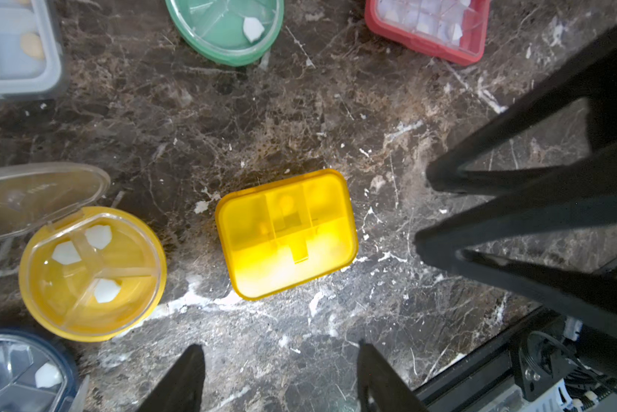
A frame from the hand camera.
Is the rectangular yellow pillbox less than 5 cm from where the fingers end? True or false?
False.
